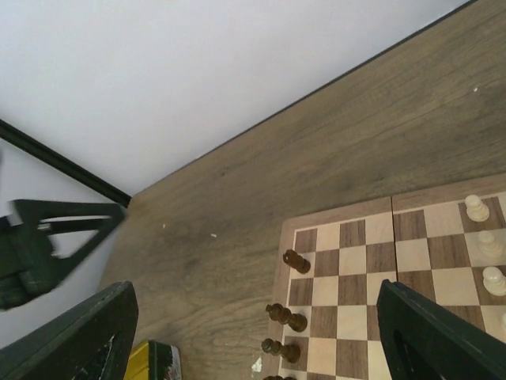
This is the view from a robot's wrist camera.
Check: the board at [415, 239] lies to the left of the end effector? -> nope
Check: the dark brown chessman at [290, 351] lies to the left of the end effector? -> nope
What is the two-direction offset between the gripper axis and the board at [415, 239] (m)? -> To line the gripper up with the board at [415, 239] in its own frame, it should move 0.152 metres right and 0.095 metres down.
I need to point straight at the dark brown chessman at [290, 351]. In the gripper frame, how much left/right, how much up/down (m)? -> The gripper should go 0.035 metres right and 0.197 metres down.
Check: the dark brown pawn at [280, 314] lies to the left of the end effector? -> nope
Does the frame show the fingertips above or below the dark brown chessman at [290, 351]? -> In the frame, the fingertips are above the dark brown chessman at [290, 351].
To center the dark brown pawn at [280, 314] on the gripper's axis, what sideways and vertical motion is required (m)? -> To line the gripper up with the dark brown pawn at [280, 314] in its own frame, it should move 0.024 metres right and 0.160 metres down.
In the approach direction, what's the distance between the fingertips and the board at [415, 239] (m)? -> 0.175 metres from the fingertips.
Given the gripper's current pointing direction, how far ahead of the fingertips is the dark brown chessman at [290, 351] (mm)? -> I'd say 132 millimetres.
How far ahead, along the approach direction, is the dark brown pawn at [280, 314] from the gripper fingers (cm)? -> About 14.4 centimetres.
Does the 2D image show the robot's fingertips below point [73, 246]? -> Yep.
